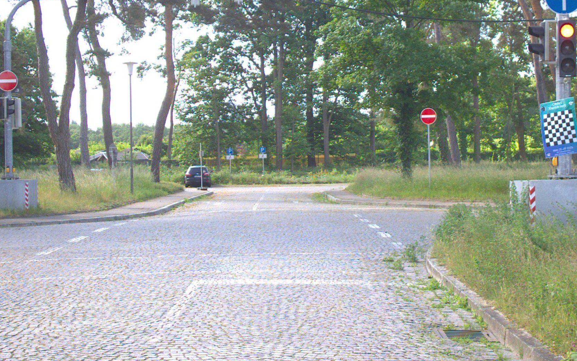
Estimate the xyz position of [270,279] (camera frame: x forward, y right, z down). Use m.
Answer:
(15.39, -0.24, 1.26)

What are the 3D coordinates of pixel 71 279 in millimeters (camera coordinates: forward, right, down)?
(15989, -2921, 1321)

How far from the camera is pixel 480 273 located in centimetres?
1396

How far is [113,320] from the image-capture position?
1136cm

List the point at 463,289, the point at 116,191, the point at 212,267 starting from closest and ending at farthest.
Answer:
the point at 463,289, the point at 212,267, the point at 116,191

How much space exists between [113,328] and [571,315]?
4058mm

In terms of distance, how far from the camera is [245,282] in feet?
48.9

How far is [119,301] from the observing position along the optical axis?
43.3ft

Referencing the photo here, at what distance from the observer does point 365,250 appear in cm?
1965

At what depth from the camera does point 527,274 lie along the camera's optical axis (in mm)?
12753

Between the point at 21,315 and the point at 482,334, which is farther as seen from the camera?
the point at 21,315

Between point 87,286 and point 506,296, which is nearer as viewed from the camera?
point 506,296

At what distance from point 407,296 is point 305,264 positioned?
3908mm

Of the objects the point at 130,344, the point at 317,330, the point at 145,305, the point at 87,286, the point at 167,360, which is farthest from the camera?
the point at 87,286

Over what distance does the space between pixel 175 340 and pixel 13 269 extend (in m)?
8.71

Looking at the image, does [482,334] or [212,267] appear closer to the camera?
[482,334]

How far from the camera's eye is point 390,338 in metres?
10.3

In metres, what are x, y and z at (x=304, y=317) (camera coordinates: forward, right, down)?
(11.71, 0.15, 1.34)

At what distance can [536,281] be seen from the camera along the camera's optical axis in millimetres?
12528

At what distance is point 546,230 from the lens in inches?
589

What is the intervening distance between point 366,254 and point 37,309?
7348mm

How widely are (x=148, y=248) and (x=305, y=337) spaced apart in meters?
11.0

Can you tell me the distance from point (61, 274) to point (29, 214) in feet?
58.8
